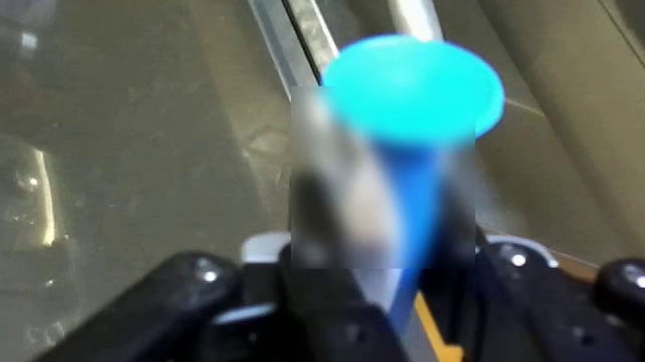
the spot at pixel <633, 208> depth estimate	1.089 metres.
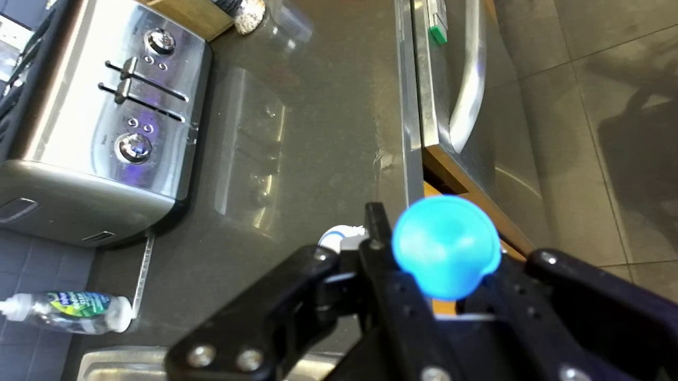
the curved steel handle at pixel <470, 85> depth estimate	0.427 metres.
